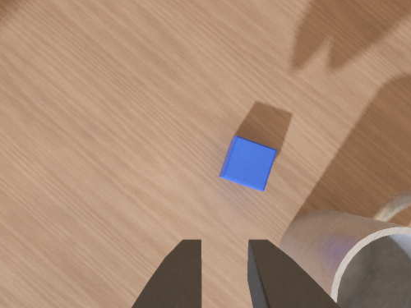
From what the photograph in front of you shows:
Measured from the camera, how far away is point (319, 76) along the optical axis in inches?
10.62

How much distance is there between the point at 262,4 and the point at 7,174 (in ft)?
0.736

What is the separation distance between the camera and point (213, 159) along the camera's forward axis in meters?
0.261

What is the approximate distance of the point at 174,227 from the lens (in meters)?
0.257

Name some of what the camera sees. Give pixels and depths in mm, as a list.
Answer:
- block (247, 163): 234 mm
- mug (388, 266): 238 mm

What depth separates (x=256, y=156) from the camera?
0.234m

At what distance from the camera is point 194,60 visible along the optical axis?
266 mm

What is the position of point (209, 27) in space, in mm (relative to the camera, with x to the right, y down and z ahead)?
(3, -96, 268)

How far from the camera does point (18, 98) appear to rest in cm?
25.7

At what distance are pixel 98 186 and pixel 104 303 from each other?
0.263 ft

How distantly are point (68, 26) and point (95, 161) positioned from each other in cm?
10.3

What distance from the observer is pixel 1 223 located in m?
0.251

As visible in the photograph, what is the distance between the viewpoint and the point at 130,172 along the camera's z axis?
0.845ft

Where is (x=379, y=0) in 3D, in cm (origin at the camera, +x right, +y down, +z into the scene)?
(13.6, -12.1, 27.7)
